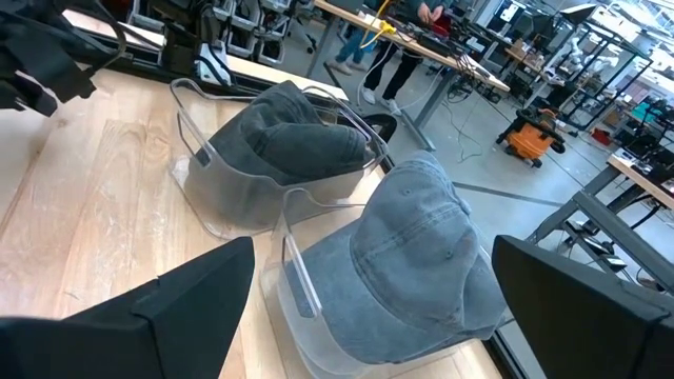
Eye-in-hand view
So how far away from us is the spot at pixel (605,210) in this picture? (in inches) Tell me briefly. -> The depth of the spot at pixel (605,210) is 83.3 in.
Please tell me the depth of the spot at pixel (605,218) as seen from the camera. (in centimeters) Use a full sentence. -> The range from the camera to the spot at pixel (605,218) is 210.5 cm.
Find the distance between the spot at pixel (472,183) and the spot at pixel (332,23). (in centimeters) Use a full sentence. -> A string stretched from the spot at pixel (472,183) to the spot at pixel (332,23) would measure 161.8 cm.
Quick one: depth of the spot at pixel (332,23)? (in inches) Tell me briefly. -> The depth of the spot at pixel (332,23) is 86.8 in.
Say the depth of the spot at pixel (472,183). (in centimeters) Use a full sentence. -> The z-distance from the camera to the spot at pixel (472,183) is 274.9 cm.
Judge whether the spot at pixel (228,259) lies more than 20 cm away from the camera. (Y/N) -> N
